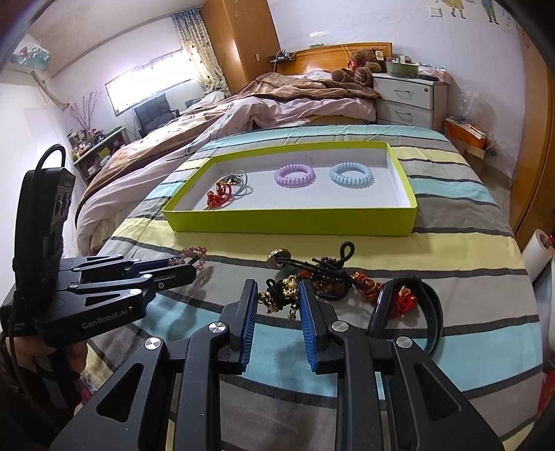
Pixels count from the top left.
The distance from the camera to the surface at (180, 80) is two hundred fourteen centimetres.
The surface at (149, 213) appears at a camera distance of thirty-one centimetres.
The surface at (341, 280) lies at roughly fourteen centimetres from the camera.
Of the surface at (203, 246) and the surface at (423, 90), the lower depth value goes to the surface at (203, 246).
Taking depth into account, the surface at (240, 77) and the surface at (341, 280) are two hundred sixty-five centimetres apart.
